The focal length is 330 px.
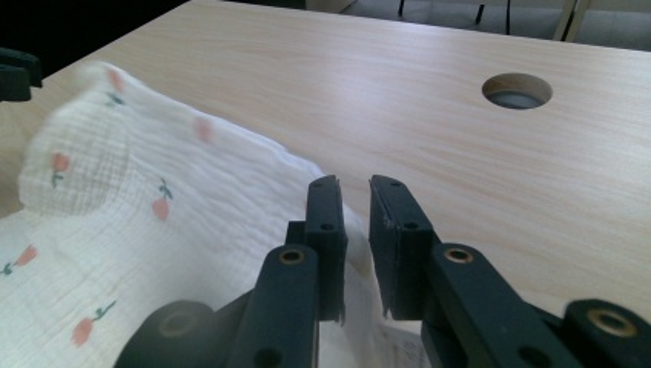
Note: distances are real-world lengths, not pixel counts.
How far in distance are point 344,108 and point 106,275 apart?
0.214m

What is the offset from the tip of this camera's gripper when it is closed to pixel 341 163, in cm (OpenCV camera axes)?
(0.3, -2.1, 13.3)

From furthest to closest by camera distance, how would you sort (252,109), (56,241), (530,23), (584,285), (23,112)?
(530,23)
(23,112)
(252,109)
(56,241)
(584,285)

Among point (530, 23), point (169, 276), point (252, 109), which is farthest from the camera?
point (530, 23)

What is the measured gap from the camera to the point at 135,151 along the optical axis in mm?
244

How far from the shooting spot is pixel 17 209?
0.925 feet

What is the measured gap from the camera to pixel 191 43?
1.484 feet

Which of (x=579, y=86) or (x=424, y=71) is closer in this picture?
(x=579, y=86)

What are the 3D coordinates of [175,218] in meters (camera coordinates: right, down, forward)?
(-0.100, 0.024, 0.224)

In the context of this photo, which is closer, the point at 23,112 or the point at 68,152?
the point at 68,152

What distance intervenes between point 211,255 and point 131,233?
6.8 cm

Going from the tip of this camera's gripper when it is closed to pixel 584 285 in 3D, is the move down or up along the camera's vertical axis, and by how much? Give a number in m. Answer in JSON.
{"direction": "down", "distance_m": 0.043}

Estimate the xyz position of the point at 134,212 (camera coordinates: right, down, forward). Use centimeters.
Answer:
(-13.5, 2.0, 23.6)

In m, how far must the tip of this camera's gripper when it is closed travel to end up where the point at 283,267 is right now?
0.050

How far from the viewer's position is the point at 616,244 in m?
0.170

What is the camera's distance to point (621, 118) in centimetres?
22.3

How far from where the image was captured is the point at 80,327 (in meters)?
0.192

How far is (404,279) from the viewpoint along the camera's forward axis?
0.077 m

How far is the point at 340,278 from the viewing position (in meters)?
0.078

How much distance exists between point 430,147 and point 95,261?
0.241 m

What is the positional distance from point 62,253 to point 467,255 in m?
0.268

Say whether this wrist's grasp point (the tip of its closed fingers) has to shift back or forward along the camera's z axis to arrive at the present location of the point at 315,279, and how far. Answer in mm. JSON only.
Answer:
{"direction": "back", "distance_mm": 51}

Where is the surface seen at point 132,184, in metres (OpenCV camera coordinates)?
(-0.141, 0.001, 0.243)

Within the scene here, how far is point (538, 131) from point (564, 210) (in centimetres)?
6.9

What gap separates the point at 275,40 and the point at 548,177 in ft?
1.084

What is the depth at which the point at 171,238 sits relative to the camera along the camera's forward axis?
0.718 feet

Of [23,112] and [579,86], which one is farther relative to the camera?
[23,112]
